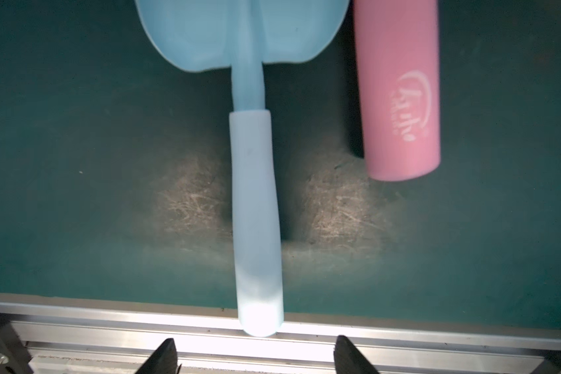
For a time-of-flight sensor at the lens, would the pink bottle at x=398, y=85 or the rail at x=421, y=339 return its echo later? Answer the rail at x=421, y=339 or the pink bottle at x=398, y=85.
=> the rail
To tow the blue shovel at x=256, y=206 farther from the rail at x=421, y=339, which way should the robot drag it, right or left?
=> left
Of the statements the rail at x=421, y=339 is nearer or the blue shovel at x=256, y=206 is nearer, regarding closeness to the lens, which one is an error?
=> the rail is nearer
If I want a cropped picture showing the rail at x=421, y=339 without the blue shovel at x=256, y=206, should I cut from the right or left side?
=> left
